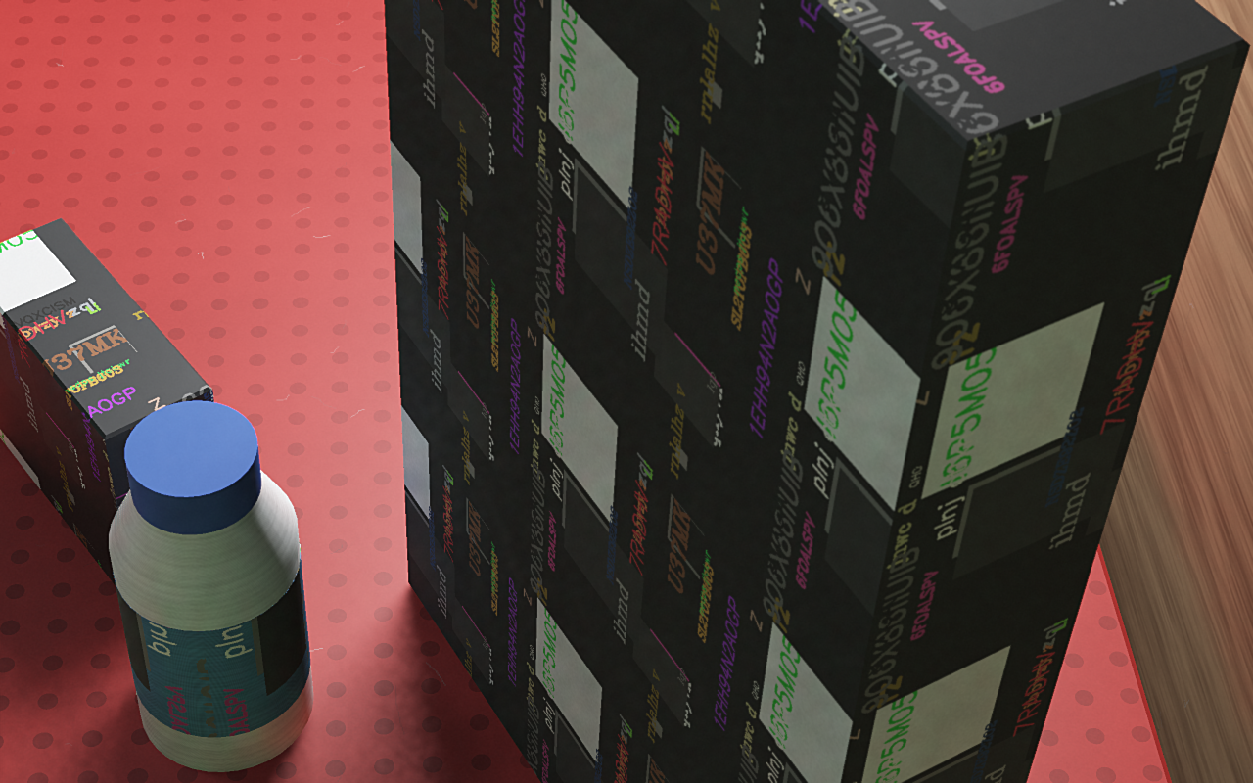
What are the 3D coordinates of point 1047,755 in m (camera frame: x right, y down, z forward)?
(0.109, 0.094, 0.570)

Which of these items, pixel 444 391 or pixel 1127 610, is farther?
pixel 1127 610

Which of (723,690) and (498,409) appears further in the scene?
(498,409)

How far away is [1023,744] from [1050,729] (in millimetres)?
152

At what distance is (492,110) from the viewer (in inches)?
16.95

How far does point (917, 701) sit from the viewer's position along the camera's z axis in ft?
1.284

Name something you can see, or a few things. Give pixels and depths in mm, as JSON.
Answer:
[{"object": "box", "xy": [79, 377], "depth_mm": 553}]

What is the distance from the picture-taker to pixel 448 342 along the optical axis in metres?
0.501

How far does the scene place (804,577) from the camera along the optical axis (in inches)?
14.97

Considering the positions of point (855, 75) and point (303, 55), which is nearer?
point (855, 75)

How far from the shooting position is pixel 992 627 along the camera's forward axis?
0.388 m

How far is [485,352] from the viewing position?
18.99 inches

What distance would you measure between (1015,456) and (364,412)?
1.061 ft

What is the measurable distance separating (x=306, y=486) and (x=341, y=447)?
18 millimetres

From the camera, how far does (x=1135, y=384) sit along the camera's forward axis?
0.358 m

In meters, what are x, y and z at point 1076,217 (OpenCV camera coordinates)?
(0.065, -0.025, 0.316)

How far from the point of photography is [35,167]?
2.345 ft

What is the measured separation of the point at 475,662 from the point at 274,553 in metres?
0.078
